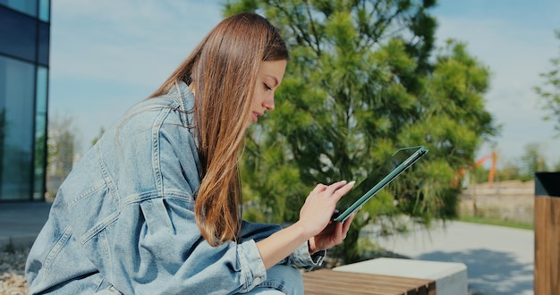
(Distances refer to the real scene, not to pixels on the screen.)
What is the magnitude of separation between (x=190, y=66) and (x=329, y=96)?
3.98m

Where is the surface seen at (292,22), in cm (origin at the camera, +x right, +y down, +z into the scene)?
(12, -125, 585)

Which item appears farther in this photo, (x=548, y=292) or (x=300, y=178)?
(x=300, y=178)

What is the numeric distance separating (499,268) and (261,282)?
6005 mm

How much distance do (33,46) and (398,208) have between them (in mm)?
10083

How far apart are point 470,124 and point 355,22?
4.82 feet

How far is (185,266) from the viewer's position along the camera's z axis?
4.07ft

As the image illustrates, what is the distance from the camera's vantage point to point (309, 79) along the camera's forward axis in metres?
5.40

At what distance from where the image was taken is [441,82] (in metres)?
5.30

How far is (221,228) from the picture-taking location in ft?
4.56

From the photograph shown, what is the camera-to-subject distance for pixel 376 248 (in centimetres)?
551

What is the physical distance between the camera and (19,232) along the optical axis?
6.07 metres

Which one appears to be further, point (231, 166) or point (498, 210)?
point (498, 210)

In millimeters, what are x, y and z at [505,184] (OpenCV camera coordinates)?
(9834, 1616, 25422)

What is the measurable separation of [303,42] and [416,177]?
1.77 metres

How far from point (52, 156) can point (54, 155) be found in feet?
1.11

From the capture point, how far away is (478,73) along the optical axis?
17.5 feet

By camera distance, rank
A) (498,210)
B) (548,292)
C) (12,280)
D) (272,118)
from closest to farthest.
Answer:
(548,292), (12,280), (272,118), (498,210)

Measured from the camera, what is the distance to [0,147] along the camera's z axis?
11.9 m

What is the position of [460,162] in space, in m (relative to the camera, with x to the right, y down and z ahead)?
(1.63, 0.13, 5.29)

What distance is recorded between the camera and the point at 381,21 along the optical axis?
19.2 feet

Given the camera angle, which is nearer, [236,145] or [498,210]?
[236,145]

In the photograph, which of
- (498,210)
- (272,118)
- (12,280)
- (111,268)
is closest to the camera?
(111,268)
